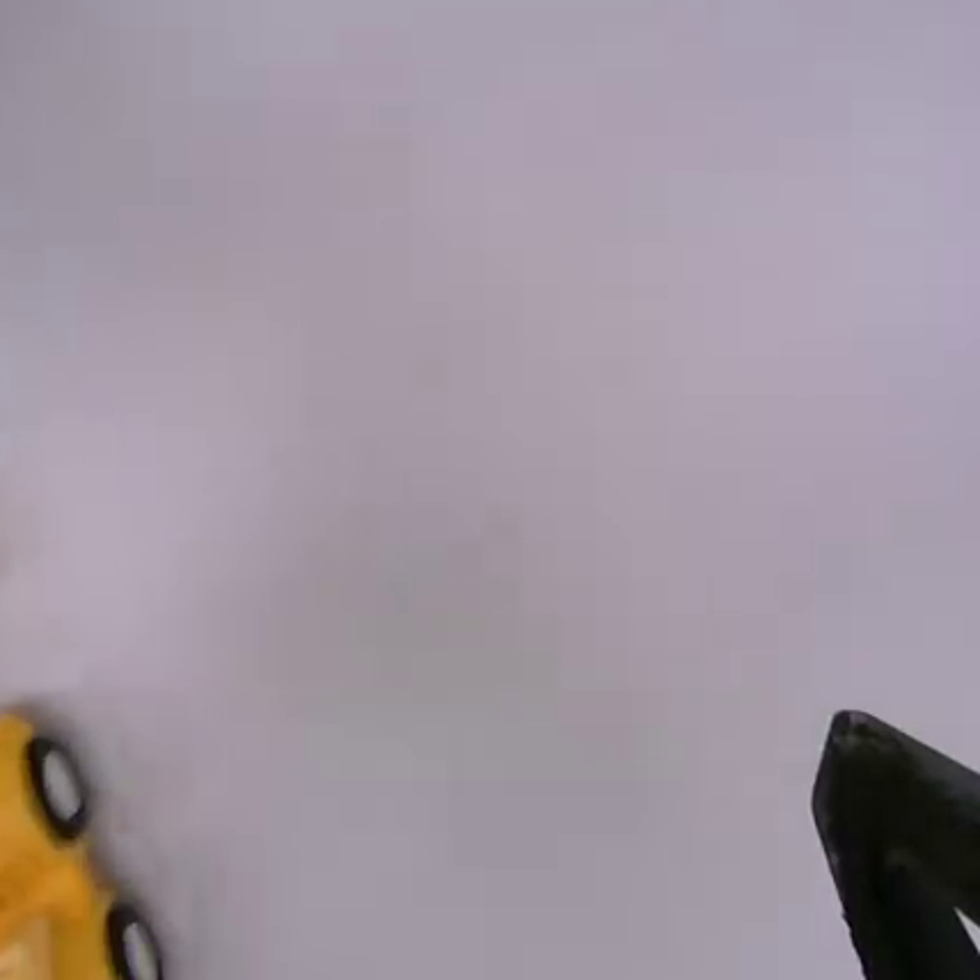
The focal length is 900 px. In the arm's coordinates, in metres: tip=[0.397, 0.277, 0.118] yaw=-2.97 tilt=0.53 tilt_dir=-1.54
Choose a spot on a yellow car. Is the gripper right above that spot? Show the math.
Yellow car: at (26, 912)
Going straight down, the gripper lands at: (342, 610)
Error right in the picture ≈ -0.075 m
Error up in the picture ≈ -0.066 m
Picture right, in the arm's axes = (cos(yaw), sin(yaw)) = (cos(-2.97), sin(-2.97)) = (-0.985, -0.171)
Picture up, in the arm's axes = (-sin(yaw), cos(yaw)) = (0.171, -0.985)
Move = error right · picture right + error up · picture up = -0.075 · (-0.985, -0.171) + (-0.066) · (0.171, -0.985) = (0.063, 0.078) m
Target = tip + move = (0.397, 0.277) + (0.063, 0.078) = (0.460, 0.355) m
Distance to move = √(0.063² + 0.078²) = 0.100 m
Lined up (within 0.02 m)? 0.100 ≥ 0.02, so no
